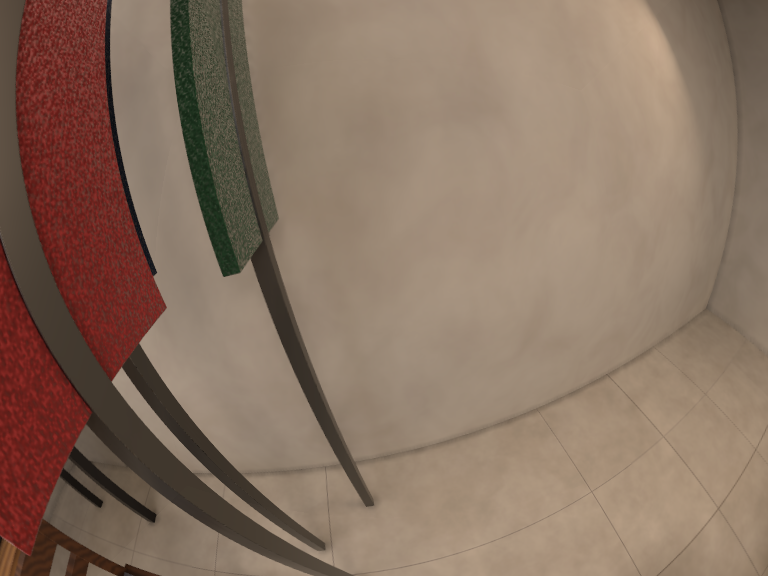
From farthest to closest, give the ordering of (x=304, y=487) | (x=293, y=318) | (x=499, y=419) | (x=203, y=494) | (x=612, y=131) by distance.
(x=499, y=419) > (x=304, y=487) > (x=612, y=131) > (x=293, y=318) > (x=203, y=494)

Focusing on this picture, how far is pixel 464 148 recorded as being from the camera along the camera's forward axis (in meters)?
0.747

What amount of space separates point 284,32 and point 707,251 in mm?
2884

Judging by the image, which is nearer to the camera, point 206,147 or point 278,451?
point 206,147

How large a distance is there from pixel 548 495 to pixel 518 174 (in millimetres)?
1355

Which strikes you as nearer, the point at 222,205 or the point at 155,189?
the point at 222,205

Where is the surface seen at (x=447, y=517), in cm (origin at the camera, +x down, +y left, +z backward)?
(100.8, -27.9, -98.6)

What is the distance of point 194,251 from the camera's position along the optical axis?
0.739 m

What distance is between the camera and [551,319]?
110.7cm

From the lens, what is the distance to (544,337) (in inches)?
45.18

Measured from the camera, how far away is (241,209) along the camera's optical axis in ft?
1.357

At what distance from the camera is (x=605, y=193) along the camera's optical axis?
2.897ft

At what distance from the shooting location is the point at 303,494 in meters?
1.161

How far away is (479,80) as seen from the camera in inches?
25.89

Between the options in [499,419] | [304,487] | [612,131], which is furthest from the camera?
[499,419]

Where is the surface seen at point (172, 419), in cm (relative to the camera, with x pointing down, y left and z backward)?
(25.1, 40.4, -41.7)

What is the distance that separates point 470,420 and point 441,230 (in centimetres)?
99.1

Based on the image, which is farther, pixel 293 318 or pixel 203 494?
pixel 293 318

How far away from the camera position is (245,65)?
464 mm

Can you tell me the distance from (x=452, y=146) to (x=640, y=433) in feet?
5.696

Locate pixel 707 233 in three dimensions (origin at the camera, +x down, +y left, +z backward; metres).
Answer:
(-0.399, -2.371, -1.157)

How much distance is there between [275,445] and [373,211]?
1.136 meters

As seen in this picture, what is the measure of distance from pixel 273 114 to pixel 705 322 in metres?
3.414
